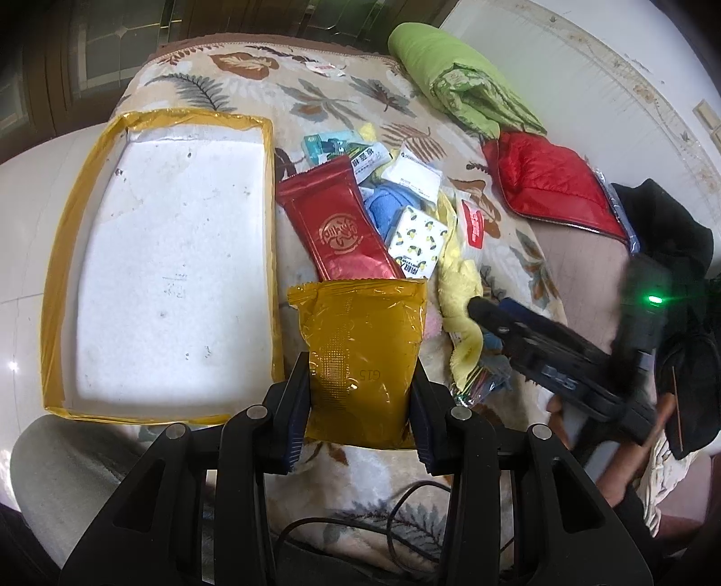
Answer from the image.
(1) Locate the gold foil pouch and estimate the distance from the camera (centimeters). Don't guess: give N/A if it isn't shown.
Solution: column 361, row 343, 10 centimetres
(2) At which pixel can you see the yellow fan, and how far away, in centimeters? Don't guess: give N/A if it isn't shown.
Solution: N/A
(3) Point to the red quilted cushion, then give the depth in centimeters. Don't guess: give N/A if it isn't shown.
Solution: column 554, row 180, 40 centimetres
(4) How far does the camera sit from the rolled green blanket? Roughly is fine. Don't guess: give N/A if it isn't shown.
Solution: ~40 centimetres
